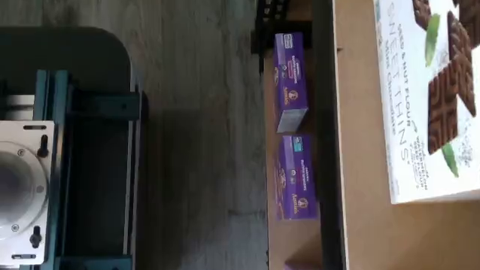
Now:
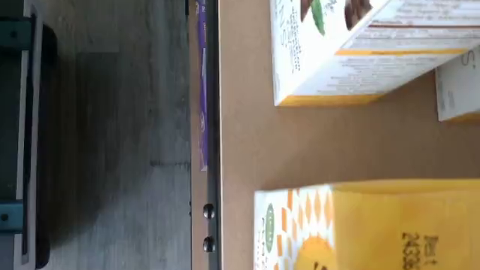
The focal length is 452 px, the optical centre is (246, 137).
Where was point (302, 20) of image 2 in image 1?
[429, 153]
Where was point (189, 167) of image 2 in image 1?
[265, 216]
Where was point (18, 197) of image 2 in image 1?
[124, 252]
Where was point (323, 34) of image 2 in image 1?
[456, 176]
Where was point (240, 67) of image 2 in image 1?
[359, 170]
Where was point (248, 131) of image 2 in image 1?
[369, 226]
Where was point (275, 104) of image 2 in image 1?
[392, 202]
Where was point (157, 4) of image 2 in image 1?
[234, 64]
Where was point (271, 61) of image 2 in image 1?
[387, 165]
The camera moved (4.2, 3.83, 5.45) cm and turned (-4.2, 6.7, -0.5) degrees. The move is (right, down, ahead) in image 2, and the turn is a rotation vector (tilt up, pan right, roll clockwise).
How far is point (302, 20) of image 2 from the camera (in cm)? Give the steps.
In image 1: (429, 153)
Lens distortion: small
With the camera's turn undone = (429, 153) rotated by (4.2, -6.7, 0.5) degrees = (370, 121)
Parallax in y = 121 - 20 = 101 px
Pixels from centre = 121 - 137 = -16 px
Depth = (focal length · move down - pixels from centre · move ahead) / parallax = (452 · 3.83 - (-16) · 5.45) / 101 = (1731.16 - (-87.2)) / 101 = 1818.36 / 101 = 18.0 cm
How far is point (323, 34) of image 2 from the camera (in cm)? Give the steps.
In image 1: (456, 176)
Lens distortion: small
With the camera's turn undone = (456, 176) rotated by (4.2, -6.7, 0.5) degrees = (394, 143)
Parallax in y = 143 - 34 = 109 px
Pixels from centre = 143 - 137 = 6 px
Depth = (focal length · move down - pixels from centre · move ahead) / parallax = (452 · 3.83 - 6 · 5.45) / 109 = (1731.16 - 32.7) / 109 = 1698.46 / 109 = 15.6 cm
